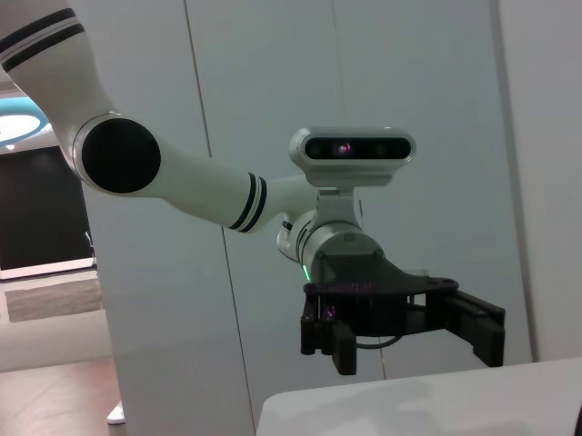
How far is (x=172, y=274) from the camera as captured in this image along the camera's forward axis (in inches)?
61.52

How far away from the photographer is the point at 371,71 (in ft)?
4.665

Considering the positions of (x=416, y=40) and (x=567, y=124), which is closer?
(x=567, y=124)

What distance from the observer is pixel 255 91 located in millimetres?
1477

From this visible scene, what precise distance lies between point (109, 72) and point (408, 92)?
2.658ft

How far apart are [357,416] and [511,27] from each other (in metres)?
1.040

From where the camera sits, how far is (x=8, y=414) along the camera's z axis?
8.902 ft

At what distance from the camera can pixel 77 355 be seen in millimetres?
3560

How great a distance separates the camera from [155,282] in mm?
1571

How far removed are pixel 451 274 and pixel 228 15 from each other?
2.945 ft

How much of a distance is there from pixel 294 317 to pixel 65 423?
158.5 centimetres

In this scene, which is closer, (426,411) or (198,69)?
(426,411)

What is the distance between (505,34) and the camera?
1330 mm

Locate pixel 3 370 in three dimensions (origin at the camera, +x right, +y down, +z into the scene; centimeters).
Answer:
(-185.8, 95.0, 351.1)

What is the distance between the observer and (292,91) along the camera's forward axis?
4.795 ft

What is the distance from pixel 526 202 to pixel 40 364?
3235 mm

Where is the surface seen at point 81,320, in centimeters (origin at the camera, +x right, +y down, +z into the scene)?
(-154.1, 71.6, 396.4)

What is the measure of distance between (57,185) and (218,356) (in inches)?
135.39

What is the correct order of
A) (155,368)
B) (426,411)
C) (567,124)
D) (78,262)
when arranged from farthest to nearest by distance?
(78,262) > (155,368) > (567,124) > (426,411)

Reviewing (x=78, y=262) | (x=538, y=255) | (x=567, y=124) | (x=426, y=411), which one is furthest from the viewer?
(x=78, y=262)

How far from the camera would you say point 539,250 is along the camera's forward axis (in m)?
1.313

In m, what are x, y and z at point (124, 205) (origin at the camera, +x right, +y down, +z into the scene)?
(-0.488, -0.041, 1.560)
